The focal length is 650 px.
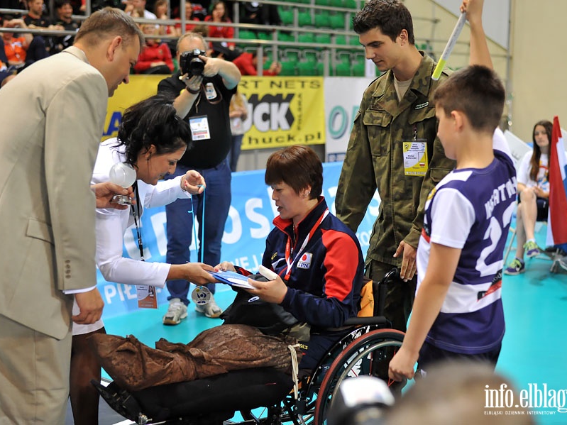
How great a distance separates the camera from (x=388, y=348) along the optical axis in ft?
8.36

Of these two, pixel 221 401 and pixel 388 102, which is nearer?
pixel 221 401

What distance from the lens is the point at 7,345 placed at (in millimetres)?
1863

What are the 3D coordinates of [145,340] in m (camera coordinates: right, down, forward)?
(-0.87, 0.81, 4.11)

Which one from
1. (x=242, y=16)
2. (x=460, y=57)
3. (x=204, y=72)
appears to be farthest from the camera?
(x=460, y=57)

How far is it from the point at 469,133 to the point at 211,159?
2.81 meters

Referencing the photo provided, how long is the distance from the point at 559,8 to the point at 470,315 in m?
13.2

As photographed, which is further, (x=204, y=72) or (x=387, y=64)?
(x=204, y=72)

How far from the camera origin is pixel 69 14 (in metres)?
7.32

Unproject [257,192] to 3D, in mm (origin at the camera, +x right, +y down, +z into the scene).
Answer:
(-228, -172, 5670)

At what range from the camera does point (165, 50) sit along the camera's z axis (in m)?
7.91

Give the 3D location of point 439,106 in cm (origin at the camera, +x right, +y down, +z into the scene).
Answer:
(44, -29, 183)

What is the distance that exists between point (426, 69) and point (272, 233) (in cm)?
91

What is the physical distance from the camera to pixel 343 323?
237 centimetres

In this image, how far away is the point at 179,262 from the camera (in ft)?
14.8

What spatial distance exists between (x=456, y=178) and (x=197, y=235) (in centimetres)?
296

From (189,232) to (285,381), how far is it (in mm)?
2354

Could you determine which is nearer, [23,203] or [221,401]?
[23,203]

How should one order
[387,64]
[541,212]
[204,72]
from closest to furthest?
[387,64]
[204,72]
[541,212]

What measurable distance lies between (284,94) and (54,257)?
291 inches

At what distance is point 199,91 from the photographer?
4253mm

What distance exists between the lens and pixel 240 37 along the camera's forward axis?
954cm

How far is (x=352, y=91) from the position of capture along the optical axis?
10.1 m
